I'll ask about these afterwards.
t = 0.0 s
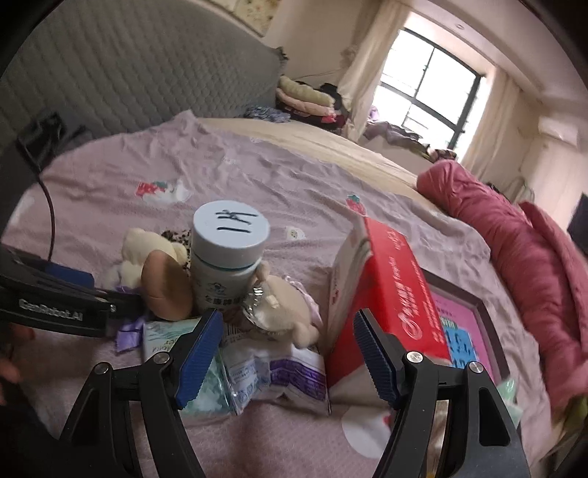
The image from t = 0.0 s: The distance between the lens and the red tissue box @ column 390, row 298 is 14.7 cm.
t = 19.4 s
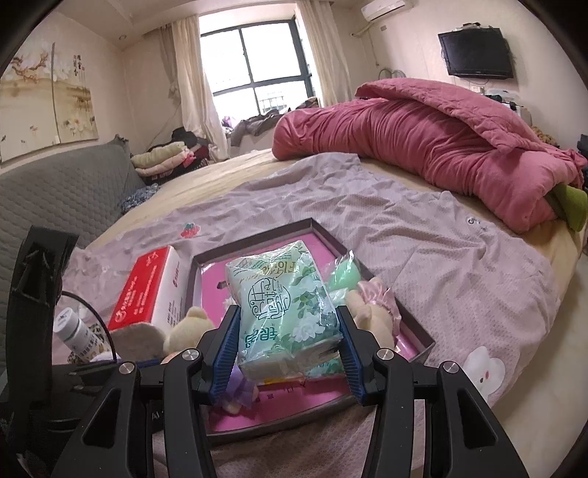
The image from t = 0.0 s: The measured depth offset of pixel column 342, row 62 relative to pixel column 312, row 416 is 183.4 cm.
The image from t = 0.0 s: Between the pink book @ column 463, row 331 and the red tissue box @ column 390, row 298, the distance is 25.5 cm.
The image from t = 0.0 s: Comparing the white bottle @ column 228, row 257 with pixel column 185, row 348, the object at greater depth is the white bottle @ column 228, row 257.
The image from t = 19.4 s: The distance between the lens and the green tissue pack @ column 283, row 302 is 11.6 cm.
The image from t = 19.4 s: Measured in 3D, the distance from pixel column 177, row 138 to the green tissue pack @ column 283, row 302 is 289.9 cm.
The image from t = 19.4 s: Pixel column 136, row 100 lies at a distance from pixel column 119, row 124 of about 62.3 cm.
